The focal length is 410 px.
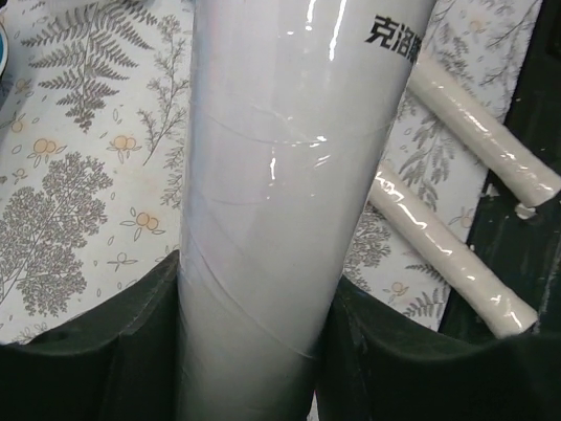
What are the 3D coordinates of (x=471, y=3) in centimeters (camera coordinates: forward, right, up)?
(34.2, 15.5, 16.8)

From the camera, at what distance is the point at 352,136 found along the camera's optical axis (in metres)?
0.082

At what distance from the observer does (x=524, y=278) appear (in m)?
0.319

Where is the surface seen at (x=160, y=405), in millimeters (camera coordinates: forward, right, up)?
(99, -29, -48)

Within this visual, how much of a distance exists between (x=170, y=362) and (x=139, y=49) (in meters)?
0.273

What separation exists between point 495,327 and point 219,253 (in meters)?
0.264

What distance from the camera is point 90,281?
0.939ft

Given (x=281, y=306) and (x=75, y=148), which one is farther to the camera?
(x=75, y=148)

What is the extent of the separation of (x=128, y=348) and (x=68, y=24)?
12.64 inches

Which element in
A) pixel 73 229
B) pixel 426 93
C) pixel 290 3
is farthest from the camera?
pixel 426 93

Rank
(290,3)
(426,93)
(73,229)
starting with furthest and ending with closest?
(426,93), (73,229), (290,3)

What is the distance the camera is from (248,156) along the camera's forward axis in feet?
0.277

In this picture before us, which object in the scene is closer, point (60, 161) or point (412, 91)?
point (60, 161)

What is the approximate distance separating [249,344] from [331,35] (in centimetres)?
6.8

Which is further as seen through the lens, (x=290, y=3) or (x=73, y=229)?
(x=73, y=229)

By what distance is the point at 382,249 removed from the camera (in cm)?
31.0

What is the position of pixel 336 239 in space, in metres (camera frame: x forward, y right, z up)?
(0.092, 0.012, -0.006)

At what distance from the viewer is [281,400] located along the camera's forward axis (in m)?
0.102

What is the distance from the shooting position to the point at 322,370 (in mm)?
112

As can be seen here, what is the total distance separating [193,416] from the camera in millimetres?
105

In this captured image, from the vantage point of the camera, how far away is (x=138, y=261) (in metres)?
0.291

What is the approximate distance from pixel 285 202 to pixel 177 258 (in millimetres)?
59

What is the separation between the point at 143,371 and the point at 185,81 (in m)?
0.268
